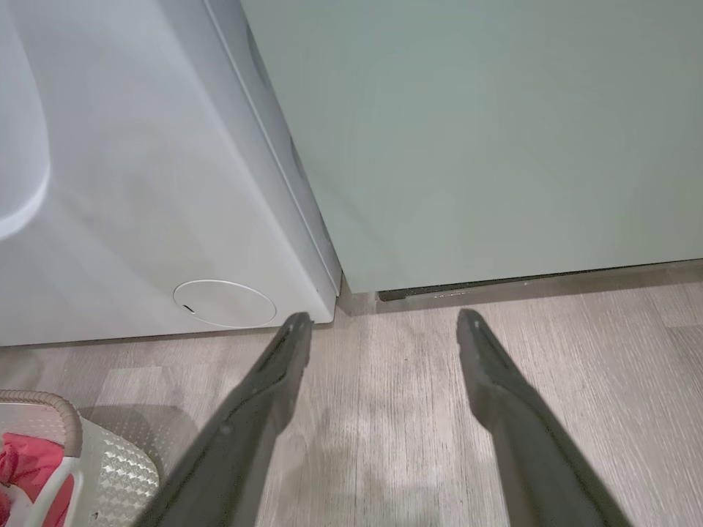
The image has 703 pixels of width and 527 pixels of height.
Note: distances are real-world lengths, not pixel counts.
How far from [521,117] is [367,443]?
34.0 centimetres

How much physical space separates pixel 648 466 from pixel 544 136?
33.0 cm

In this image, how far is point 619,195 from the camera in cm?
27.1

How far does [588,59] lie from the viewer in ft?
0.622

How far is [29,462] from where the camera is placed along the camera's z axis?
0.398 meters

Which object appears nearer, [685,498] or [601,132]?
[601,132]

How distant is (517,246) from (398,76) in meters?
0.200

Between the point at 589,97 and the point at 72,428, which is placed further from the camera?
the point at 72,428

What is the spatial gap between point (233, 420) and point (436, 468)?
1.142 feet

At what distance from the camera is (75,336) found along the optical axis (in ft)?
1.658

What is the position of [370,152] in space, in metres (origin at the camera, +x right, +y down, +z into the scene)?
(0.013, -0.076, 0.246)

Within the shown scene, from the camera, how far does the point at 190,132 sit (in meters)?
0.232

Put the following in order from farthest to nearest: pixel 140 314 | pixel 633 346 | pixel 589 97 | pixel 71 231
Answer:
pixel 140 314
pixel 633 346
pixel 71 231
pixel 589 97

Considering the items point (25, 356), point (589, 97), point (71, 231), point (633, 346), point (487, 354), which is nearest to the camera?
point (487, 354)

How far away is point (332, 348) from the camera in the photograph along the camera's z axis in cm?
45.9

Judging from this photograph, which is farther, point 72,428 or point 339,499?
point 339,499

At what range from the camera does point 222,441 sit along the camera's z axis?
66 mm

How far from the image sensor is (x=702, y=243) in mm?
320

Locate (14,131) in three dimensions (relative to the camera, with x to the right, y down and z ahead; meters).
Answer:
(-0.235, -0.092, 0.256)

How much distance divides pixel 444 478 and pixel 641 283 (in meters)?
0.345

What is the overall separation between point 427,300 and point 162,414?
14.27 inches

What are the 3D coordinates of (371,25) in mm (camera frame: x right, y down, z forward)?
(10, -123, 182)

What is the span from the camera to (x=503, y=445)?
0.069 m
